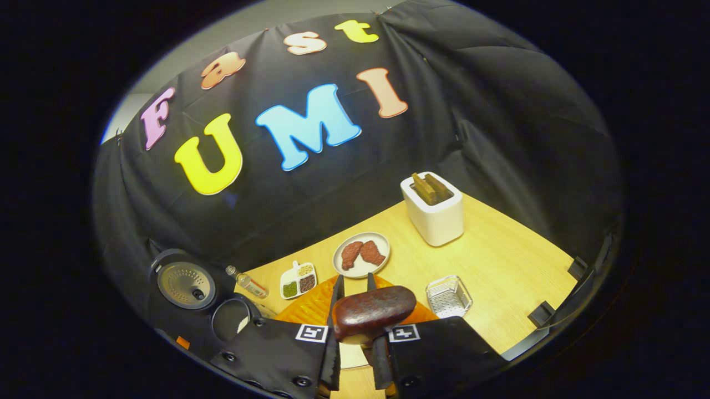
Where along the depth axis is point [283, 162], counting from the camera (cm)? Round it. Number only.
65

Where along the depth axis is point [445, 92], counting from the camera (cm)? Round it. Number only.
72

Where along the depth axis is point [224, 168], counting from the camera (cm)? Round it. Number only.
57

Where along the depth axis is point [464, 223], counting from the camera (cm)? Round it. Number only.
52

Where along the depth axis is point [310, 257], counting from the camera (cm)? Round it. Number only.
68

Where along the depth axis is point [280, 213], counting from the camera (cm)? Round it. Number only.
72

